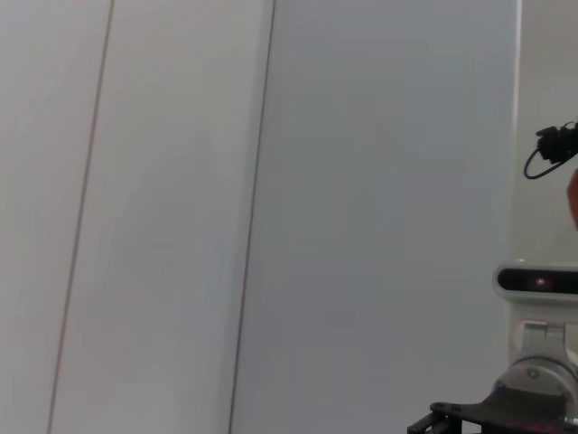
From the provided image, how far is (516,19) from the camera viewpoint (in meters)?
0.811

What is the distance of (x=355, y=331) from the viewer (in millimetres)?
808

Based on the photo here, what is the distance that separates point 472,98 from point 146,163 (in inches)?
19.23

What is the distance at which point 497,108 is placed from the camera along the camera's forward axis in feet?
2.629

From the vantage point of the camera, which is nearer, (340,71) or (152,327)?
(152,327)

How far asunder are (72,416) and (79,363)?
49 mm

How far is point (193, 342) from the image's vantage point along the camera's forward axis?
0.737m

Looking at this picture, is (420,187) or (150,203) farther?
(420,187)

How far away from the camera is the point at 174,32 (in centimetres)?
65.4

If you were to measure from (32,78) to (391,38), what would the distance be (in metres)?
0.579

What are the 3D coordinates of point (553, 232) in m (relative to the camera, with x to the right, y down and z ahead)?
(0.718, 0.036, 1.477)

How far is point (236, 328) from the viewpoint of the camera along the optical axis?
87.1 centimetres

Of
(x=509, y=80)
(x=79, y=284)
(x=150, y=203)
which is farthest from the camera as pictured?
(x=509, y=80)

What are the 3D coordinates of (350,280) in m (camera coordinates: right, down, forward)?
(0.101, 0.092, 0.822)

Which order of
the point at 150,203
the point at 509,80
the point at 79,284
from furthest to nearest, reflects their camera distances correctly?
1. the point at 509,80
2. the point at 150,203
3. the point at 79,284

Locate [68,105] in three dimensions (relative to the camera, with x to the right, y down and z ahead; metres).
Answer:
(-0.190, -0.101, 0.491)

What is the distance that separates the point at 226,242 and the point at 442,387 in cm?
36.6

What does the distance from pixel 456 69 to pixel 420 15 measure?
10.4cm

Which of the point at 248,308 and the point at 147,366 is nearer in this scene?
the point at 147,366

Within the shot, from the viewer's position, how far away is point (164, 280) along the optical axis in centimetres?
66.0

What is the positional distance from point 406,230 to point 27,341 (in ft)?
1.754

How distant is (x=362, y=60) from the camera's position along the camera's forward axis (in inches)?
34.39

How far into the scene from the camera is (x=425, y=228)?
0.804m
